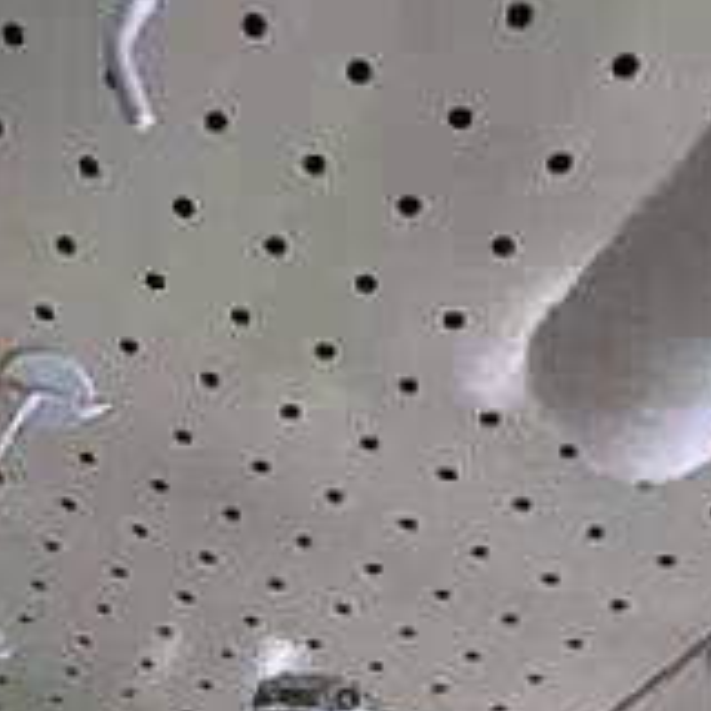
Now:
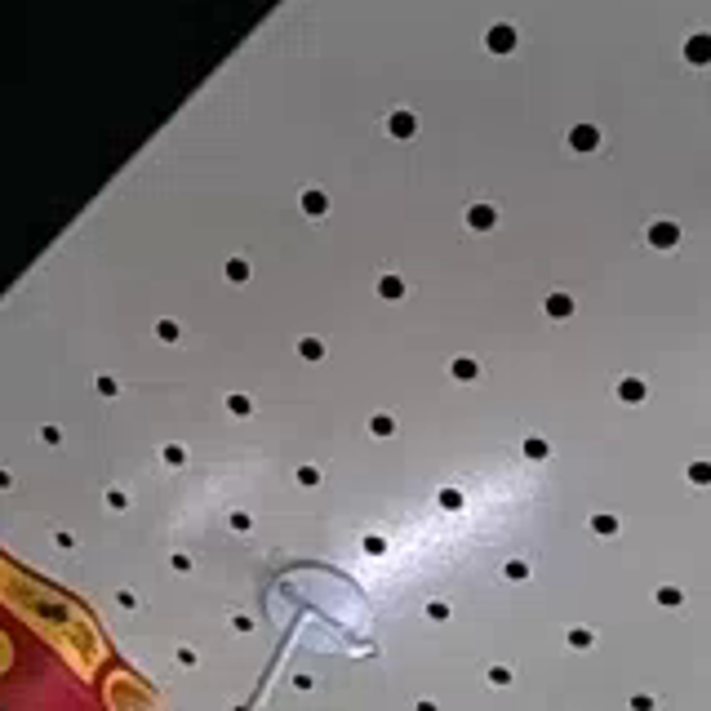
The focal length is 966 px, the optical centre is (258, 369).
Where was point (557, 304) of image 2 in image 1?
[19, 34]
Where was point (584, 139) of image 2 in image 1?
out of view
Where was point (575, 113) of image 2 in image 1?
out of view
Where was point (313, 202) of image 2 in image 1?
out of view
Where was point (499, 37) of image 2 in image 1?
out of view
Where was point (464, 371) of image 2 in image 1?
[0, 129]
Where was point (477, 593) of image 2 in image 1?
[144, 316]
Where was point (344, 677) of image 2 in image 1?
[111, 439]
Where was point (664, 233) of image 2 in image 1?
out of view
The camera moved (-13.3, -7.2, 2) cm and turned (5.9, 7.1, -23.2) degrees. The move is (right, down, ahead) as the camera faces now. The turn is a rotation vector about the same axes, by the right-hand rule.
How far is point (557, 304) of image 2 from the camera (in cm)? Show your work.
Match in image 1: (19, 34)
Lens distortion: small
Without the rotation = (19, 34) rotated by (-5.9, -7.1, 23.2) degrees = (35, 42)
Parallax in x = 35 − 557 = -522 px
Pixels from centre = 35 − 258 = -223 px
Depth = (focal length × move right − pixels from centre × move ahead) / parallax = (966 × (-13.3) − (-223) × 2) / (-522) = (-12847.8 − (-446)) / (-522) = -12401.8 / (-522) = 23.8 cm
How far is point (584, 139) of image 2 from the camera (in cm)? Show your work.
Match in image 1: out of view, so can't triangulate
Depth by eye ≈ 21.7 cm
